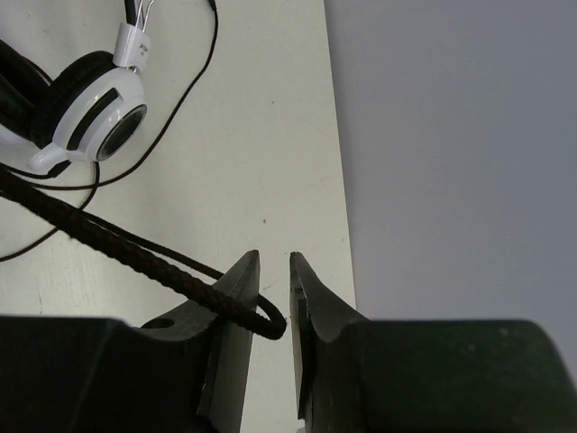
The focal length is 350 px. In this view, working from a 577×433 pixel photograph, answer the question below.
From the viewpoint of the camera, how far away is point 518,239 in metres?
0.518

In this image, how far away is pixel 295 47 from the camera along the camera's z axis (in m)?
0.652

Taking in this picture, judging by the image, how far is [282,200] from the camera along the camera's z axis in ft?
2.043

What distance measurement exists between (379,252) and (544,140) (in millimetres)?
331

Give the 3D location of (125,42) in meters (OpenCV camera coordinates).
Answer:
(-0.133, -0.146, 0.284)

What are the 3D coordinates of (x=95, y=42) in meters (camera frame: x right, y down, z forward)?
(-0.237, -0.219, 0.428)

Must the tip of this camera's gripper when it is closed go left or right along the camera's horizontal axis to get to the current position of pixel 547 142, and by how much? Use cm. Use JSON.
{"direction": "right", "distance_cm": 35.9}

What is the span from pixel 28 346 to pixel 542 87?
23.72 inches

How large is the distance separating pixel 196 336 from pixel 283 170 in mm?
573

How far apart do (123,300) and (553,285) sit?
0.584 metres

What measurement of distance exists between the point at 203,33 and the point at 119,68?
0.936 ft

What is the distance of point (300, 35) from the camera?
0.661 meters

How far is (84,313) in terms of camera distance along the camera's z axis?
1.356 feet

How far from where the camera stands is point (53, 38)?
1.311 ft

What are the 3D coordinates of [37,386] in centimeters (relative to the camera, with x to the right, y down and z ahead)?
(-2.1, 1.4, 3.0)

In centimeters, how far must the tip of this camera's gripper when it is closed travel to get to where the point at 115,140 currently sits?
23.8

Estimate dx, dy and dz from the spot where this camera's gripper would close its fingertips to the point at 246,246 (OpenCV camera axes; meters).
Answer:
(-0.062, 0.023, 0.420)

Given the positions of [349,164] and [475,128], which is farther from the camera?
[349,164]

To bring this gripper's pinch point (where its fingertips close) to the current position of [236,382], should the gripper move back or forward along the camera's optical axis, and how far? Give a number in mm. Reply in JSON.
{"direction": "back", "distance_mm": 55}

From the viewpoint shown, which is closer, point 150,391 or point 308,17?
point 150,391

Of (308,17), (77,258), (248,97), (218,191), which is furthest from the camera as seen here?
(308,17)

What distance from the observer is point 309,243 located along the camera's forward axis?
26.11 inches

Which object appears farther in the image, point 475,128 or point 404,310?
point 404,310

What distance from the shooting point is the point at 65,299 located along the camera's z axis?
401 mm

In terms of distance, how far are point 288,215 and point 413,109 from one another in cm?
28.3

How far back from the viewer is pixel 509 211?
52.0 cm

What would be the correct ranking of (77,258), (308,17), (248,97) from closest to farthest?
(77,258)
(248,97)
(308,17)
